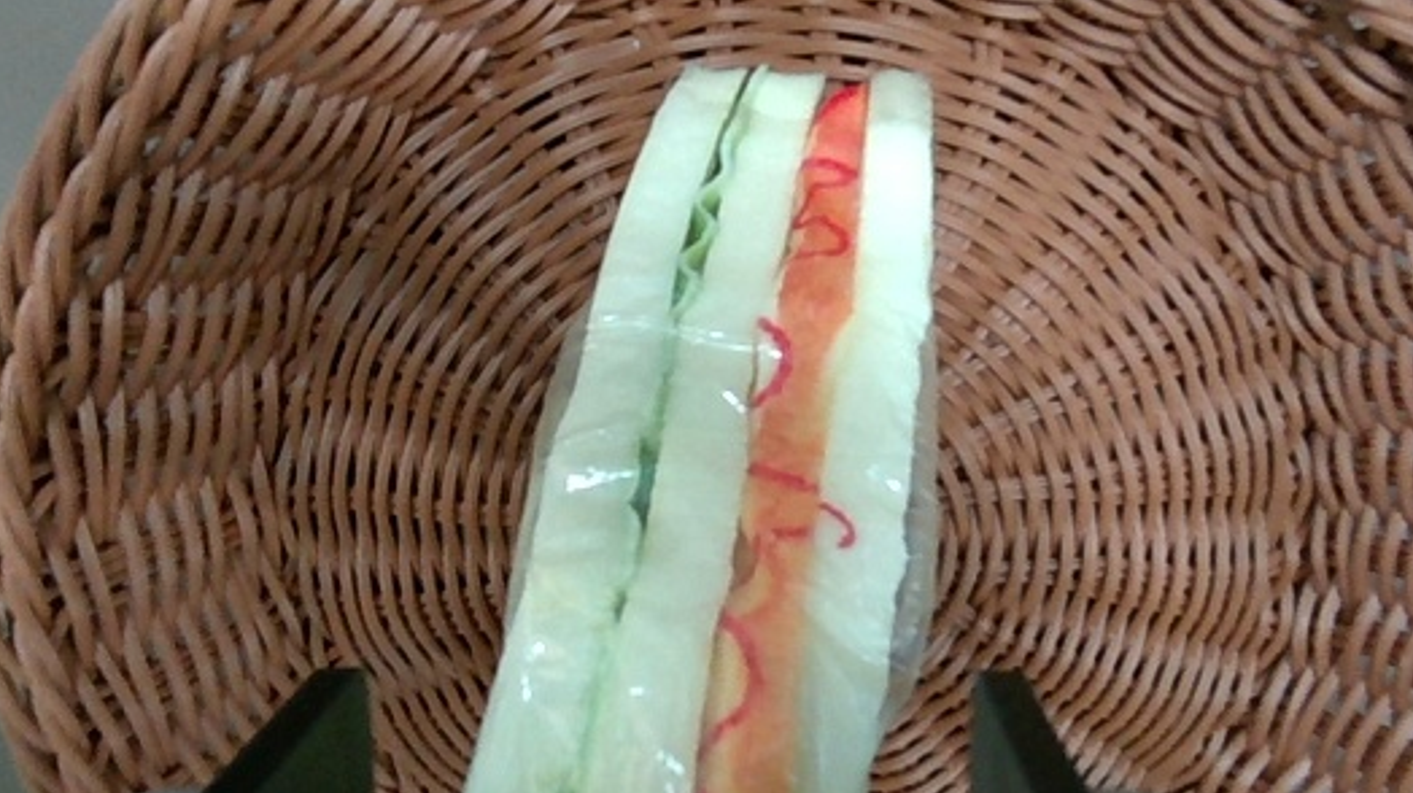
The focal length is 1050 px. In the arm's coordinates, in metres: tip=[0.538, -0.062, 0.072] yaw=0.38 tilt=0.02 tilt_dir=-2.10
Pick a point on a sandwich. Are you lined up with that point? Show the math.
Sandwich: at (724, 562)
Spot straight below the gripper: (679, 691)
Offset right in the picture ≈ 0.008 m
Offset up in the picture ≈ 0.031 m
Picture right, in the arm's axes = (cos(yaw), sin(yaw)) = (cos(0.38), sin(0.38)) = (0.929, 0.371)
Picture up, in the arm's axes = (-sin(yaw), cos(yaw)) = (-0.371, 0.929)
Move = offset right × picture right + offset up × picture up = 0.008 × (0.929, 0.371) + 0.031 × (-0.371, 0.929) = (-0.004, 0.032) m
Target = tip + move = (0.538, -0.062) + (-0.004, 0.032) = (0.534, -0.030) m
Length of the move = √((-0.004)² + 0.032²) = 0.032 m
Lined up (within 0.02 m)? 0.032 ≥ 0.02, so no
